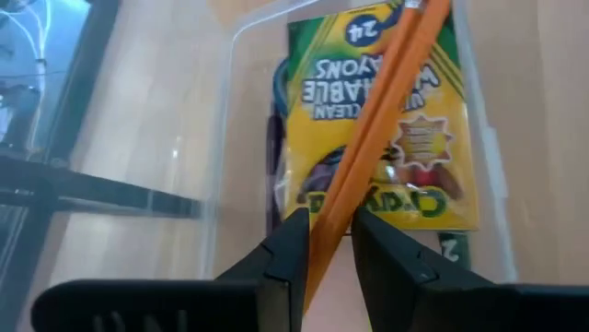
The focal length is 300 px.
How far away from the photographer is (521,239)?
119mm

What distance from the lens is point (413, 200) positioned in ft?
0.354

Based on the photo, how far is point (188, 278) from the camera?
0.186 meters

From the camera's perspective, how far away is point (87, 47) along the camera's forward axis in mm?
321

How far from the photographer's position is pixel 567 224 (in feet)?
0.374

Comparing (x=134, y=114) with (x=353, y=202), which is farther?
(x=134, y=114)

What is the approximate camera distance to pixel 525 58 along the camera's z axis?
0.449 feet

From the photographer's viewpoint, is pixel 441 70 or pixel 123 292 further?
pixel 441 70

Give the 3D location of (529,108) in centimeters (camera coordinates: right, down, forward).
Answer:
(10.3, -2.7, 13.0)

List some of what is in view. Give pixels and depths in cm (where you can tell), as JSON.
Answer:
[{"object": "clear box", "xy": [226, 139]}, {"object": "yellow-green crayon box", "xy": [405, 139], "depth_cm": 11.2}, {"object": "orange pencil", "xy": [374, 148], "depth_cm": 10.7}]

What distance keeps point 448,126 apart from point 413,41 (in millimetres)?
35

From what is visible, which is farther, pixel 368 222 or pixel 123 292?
pixel 368 222

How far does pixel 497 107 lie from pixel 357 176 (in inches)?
3.30

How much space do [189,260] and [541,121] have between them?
0.662 ft

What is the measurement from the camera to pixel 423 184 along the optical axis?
0.108 m

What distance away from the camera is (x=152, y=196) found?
8.76 inches

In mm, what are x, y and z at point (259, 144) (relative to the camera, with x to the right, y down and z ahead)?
(-24, -16, 191)

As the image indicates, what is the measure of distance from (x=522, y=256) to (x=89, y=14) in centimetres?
43.8
